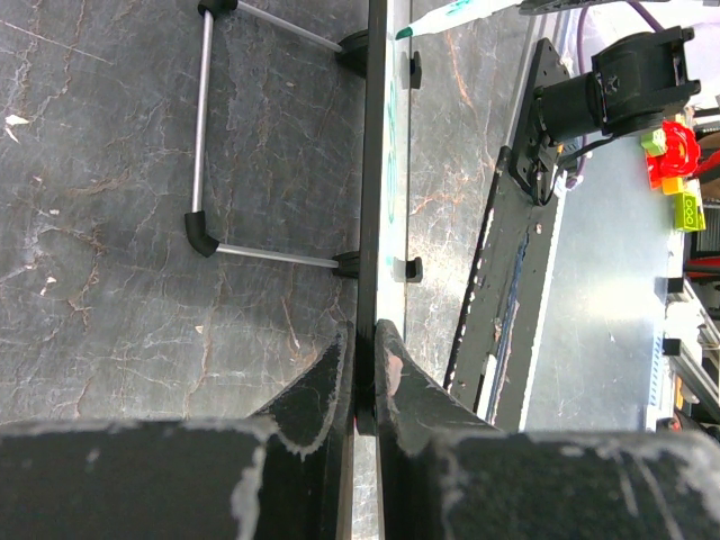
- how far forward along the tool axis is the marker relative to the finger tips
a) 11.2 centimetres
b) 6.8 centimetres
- a
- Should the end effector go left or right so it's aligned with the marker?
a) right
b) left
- a
